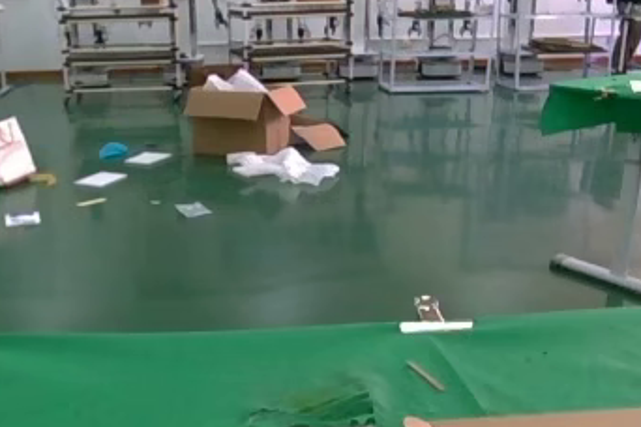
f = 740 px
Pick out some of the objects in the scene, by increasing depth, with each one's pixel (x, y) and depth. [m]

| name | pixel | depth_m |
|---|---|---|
| flattened cardboard box | [222, 122] | 4.512 |
| metal rack | [169, 57] | 6.879 |
| metal rack | [267, 38] | 7.144 |

